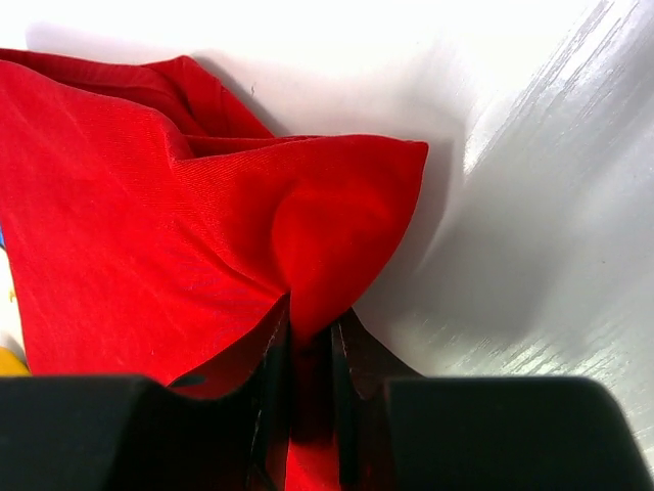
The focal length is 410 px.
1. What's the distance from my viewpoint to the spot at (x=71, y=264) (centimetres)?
Around 23.2 cm.
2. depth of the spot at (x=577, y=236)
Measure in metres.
About 0.107 m.
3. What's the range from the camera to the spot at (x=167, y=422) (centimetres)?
Roughly 4.0 cm from the viewpoint.
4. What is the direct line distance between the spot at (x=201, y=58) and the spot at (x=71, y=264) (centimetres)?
Around 14.8 cm.
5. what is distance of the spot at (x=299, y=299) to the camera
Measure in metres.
The depth is 0.117 m.
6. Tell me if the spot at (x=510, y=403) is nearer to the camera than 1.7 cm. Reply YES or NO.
NO
